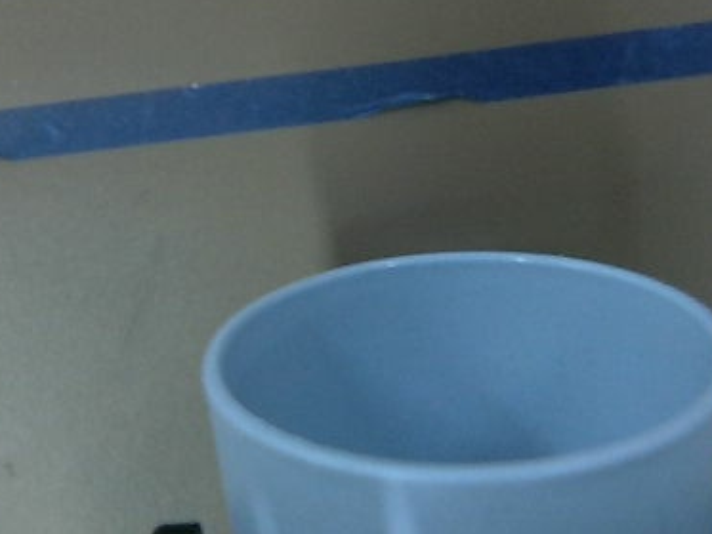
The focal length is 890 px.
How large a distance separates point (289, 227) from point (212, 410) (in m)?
0.05

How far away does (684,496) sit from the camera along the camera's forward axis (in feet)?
0.39

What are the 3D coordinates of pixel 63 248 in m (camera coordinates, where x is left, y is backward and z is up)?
(0.057, -0.176, 0.004)

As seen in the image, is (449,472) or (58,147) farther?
(58,147)

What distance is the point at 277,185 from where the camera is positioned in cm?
17.2

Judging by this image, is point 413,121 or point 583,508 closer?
point 583,508

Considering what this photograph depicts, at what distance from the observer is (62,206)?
0.17 metres

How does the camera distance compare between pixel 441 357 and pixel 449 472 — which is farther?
pixel 441 357

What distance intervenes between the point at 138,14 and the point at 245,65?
0.86 inches

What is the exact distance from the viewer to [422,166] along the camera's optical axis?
17.0 centimetres

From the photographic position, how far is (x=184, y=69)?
167mm

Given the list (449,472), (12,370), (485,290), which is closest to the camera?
(449,472)

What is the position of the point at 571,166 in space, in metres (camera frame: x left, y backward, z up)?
(-0.042, -0.169, 0.019)

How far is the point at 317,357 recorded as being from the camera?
0.524ft

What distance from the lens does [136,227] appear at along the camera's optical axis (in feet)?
0.57

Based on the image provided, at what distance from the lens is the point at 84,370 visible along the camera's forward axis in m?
0.18

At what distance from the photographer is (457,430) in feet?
0.55

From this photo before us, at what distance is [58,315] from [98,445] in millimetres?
28

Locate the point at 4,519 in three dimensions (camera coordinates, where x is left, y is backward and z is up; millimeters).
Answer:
(73, -190, -52)

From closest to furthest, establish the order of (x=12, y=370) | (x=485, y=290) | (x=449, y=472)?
(x=449, y=472)
(x=485, y=290)
(x=12, y=370)

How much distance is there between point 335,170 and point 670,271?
0.227 ft

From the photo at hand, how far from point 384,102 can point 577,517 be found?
88mm
